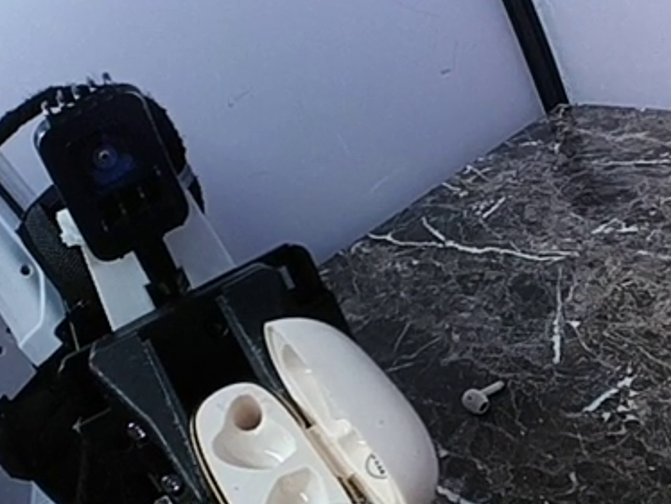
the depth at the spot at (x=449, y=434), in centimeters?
39.7 cm
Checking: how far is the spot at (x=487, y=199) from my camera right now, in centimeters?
66.9 cm
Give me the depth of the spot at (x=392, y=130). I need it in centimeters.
78.7 cm
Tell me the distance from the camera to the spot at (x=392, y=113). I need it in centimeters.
78.2 cm
